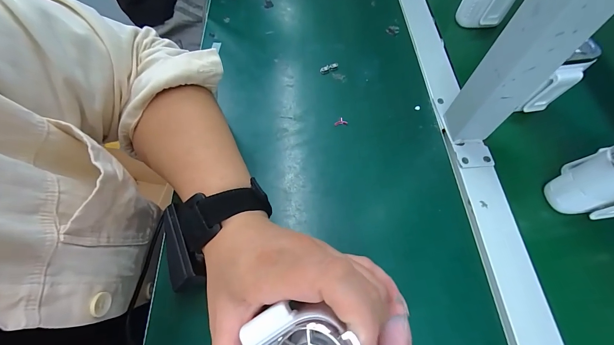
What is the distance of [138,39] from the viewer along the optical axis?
0.261 metres

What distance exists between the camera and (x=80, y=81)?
0.212 meters

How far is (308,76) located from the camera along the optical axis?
0.365 m

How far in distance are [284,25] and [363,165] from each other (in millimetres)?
255

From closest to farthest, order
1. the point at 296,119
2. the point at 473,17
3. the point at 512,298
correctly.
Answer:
the point at 512,298 → the point at 296,119 → the point at 473,17

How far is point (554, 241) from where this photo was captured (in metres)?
0.571

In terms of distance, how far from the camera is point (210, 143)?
0.236 meters

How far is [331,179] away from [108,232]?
198mm

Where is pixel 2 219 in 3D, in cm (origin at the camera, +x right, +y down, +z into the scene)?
(-16.3, 2.5, 15.1)

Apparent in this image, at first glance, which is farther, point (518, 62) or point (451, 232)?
point (451, 232)

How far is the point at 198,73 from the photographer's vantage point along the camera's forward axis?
0.834 ft

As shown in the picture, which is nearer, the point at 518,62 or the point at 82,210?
the point at 82,210

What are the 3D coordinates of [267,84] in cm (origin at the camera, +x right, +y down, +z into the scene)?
(-4.9, -11.1, 35.7)

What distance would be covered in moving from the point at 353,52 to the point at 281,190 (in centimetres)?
22.4

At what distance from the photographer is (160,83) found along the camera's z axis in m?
0.243

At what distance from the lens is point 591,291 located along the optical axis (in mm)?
533

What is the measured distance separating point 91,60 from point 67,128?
63 mm

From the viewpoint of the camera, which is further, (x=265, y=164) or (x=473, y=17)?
(x=473, y=17)

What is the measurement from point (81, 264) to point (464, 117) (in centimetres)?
34.7

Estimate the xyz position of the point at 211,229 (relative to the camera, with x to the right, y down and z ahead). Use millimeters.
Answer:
(-66, 39, 195)

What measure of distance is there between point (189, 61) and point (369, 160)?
203mm

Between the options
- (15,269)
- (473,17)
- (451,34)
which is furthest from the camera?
(451,34)

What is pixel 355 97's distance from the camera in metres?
0.352
